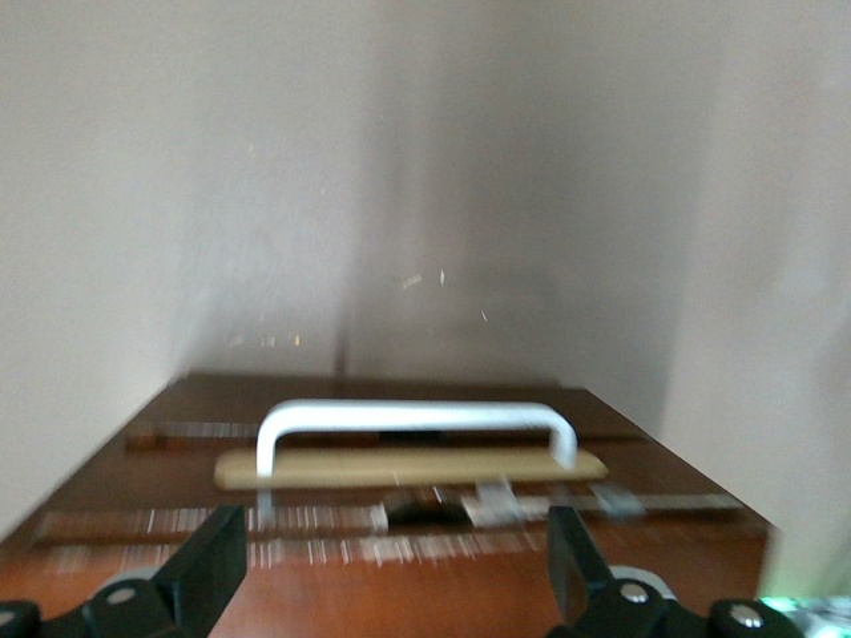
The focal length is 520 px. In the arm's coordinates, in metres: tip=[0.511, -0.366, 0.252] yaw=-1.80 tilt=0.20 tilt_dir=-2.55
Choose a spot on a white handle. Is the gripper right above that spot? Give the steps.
White handle: pixel (326, 415)
Going straight down, the gripper lands at: (380, 407)
Offset right in the image ~ -0.026 m
Offset up in the image ~ -0.001 m
Image right, in the arm's axes = (cos(yaw), sin(yaw)) = (cos(-1.80), sin(-1.80)) = (-0.227, -0.974)
Image up, in the arm's axes = (-sin(yaw), cos(yaw)) = (0.974, -0.227)
Move = offset right * image right + offset up * image up = -0.026 * (-0.227, -0.974) + (-0.001) * (0.974, -0.227) = (0.005, 0.026) m
New position = tip + move = (0.511, -0.366) + (0.005, 0.026) = (0.516, -0.340) m
Length of the move = sqrt(0.005**2 + 0.026**2) = 0.026 m
Lined up (within 0.02 m)? 0.026 >= 0.02, so no
